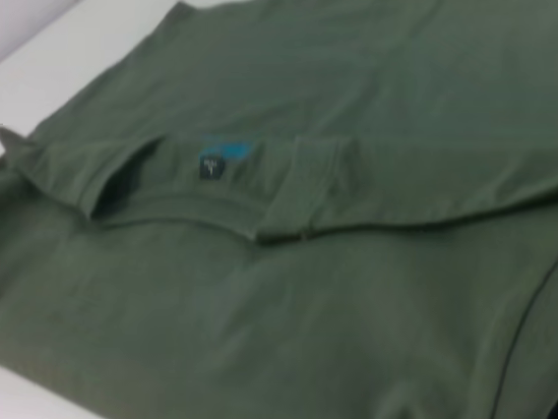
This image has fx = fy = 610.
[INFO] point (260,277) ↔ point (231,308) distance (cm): 2.2
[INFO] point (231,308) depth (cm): 29.3
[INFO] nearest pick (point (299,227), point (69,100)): point (299,227)
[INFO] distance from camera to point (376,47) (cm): 45.4
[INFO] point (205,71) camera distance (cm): 55.1
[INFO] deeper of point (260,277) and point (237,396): point (260,277)
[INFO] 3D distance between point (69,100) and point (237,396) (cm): 46.7
